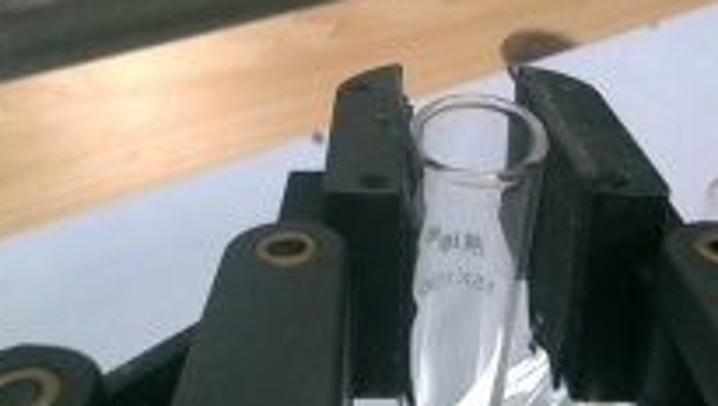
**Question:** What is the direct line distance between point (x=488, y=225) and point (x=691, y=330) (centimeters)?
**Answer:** Approximately 2.7 cm.

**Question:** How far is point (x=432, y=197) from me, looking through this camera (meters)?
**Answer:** Depth: 0.088 m.

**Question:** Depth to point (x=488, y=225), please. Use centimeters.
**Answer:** The camera is 8.9 cm from point (x=488, y=225).

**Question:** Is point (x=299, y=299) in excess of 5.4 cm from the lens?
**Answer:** yep

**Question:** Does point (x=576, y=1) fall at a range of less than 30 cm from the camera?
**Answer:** nope

